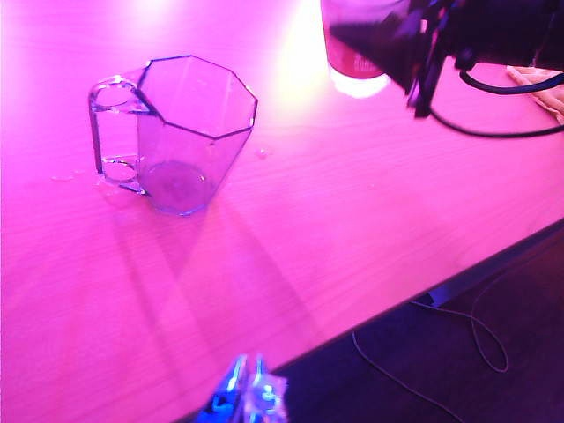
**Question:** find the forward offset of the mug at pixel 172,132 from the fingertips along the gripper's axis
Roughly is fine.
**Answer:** 18 cm

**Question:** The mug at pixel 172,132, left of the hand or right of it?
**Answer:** Left

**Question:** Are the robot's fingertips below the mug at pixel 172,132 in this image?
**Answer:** Yes

